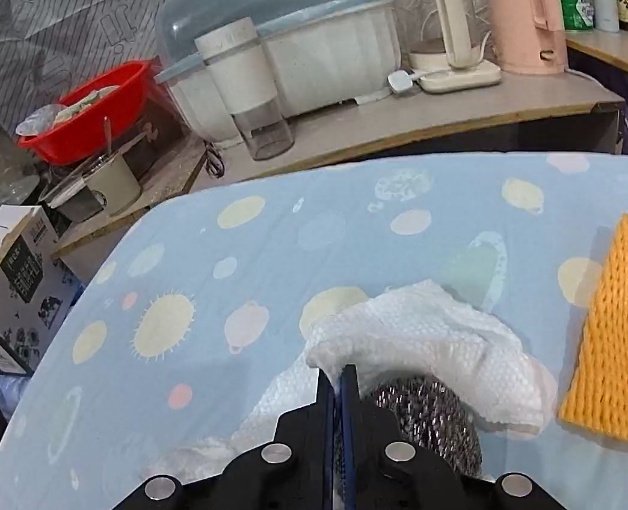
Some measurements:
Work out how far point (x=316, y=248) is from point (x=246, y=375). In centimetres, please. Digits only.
11.0
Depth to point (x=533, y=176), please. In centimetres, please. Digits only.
25.7
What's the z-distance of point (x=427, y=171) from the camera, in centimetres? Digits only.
30.5
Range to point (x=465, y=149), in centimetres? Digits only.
47.7
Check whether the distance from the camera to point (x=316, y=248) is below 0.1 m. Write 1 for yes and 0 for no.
0
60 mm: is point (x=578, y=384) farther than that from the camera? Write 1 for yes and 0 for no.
1
